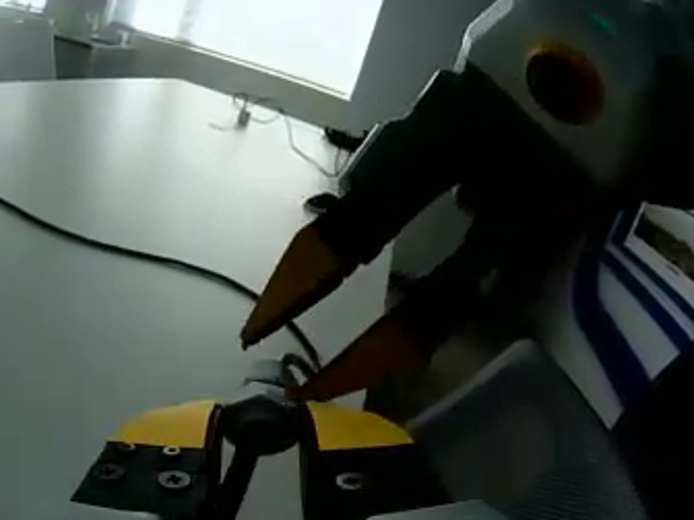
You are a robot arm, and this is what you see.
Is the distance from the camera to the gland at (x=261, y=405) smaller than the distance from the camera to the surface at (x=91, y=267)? Yes
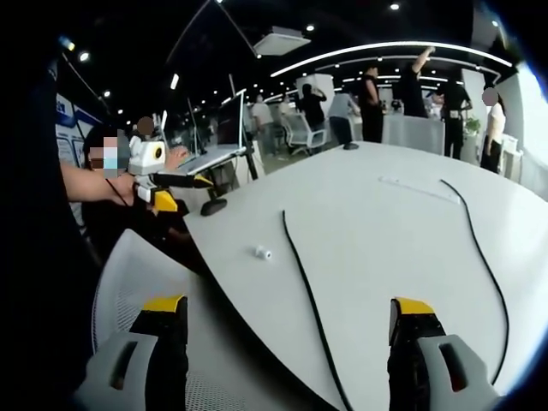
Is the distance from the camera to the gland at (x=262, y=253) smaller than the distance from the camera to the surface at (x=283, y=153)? Yes
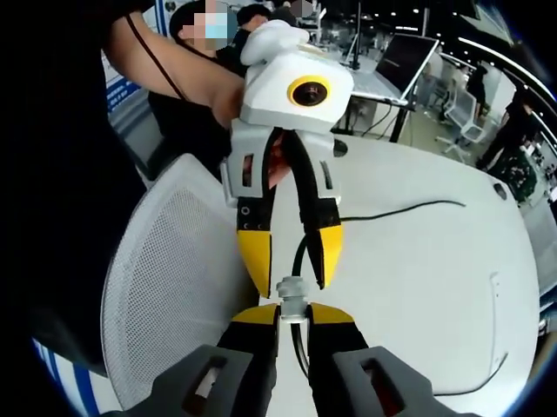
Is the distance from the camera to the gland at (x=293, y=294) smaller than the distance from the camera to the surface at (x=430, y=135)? Yes
